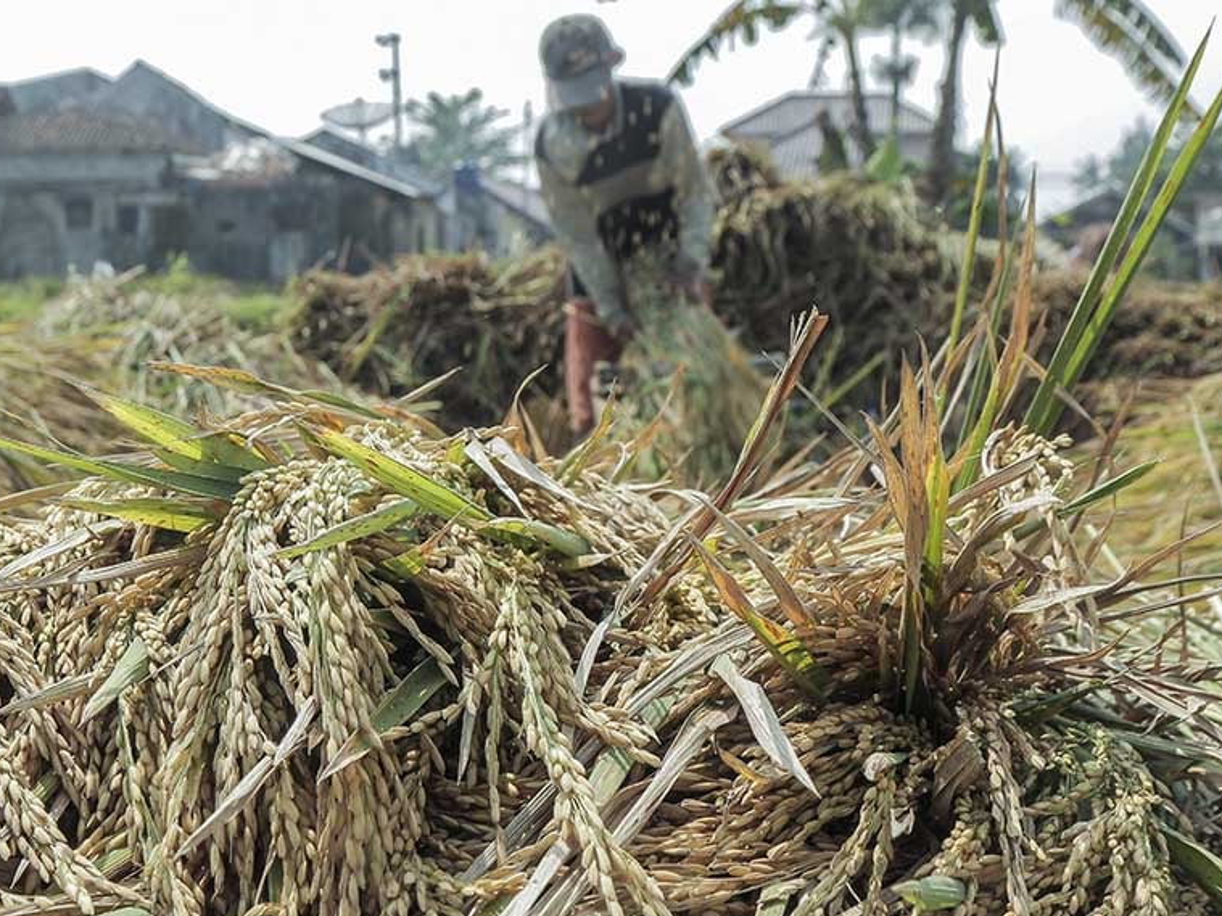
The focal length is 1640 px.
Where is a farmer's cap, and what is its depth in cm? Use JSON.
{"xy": [578, 61], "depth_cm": 474.3}
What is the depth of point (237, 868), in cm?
217.3
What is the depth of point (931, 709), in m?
2.26
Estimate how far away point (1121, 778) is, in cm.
219.5
